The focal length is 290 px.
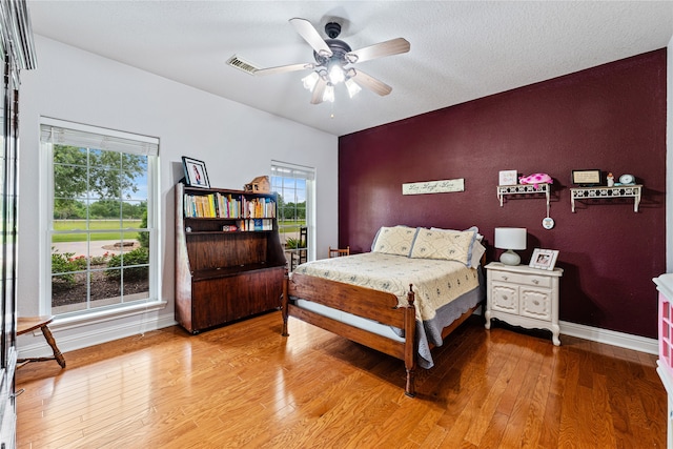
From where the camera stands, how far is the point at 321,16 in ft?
7.13

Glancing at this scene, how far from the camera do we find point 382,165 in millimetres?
4680

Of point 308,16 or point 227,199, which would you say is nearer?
point 308,16

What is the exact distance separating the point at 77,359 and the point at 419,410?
2.82 m

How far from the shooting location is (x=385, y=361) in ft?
8.18

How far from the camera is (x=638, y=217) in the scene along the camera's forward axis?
2719mm

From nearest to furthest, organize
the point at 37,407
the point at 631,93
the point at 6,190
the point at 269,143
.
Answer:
the point at 6,190, the point at 37,407, the point at 631,93, the point at 269,143

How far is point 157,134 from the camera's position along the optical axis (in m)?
3.14

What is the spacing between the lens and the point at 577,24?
2.26 m

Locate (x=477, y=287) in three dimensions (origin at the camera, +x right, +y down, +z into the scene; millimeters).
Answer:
(1567, 699, 3229)

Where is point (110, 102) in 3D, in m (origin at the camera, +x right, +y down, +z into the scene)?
(-2.20, -1.19, 2.84)

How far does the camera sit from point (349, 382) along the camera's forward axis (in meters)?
2.18

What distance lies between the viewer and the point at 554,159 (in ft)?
10.3

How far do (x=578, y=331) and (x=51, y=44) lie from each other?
5613 millimetres

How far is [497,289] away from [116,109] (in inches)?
169

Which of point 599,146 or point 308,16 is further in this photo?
point 599,146

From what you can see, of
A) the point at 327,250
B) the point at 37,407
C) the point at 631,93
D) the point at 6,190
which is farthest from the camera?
the point at 327,250

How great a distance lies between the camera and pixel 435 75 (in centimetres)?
305

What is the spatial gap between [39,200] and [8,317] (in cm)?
175

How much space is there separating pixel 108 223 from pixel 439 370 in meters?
3.41

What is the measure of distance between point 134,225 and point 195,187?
769 mm

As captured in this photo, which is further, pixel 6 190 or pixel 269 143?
pixel 269 143

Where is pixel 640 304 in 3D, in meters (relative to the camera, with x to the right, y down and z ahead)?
(2.82, 0.74, 2.70)
